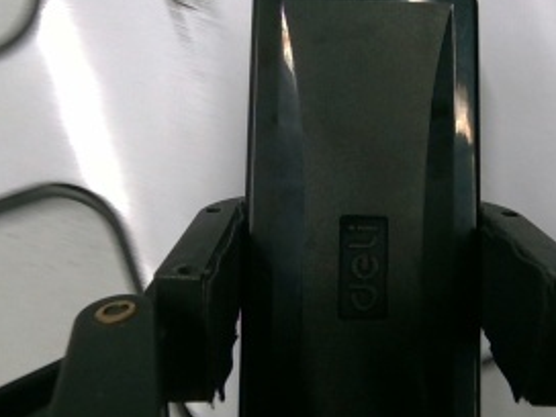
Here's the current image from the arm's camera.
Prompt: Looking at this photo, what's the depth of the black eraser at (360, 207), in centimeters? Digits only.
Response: 7.9

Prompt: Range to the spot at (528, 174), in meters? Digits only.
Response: 0.119

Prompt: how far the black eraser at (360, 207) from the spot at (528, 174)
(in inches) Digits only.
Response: 2.7

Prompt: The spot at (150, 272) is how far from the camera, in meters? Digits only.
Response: 0.119

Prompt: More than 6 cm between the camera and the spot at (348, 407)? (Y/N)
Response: Y

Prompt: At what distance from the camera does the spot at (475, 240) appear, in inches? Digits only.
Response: 3.1

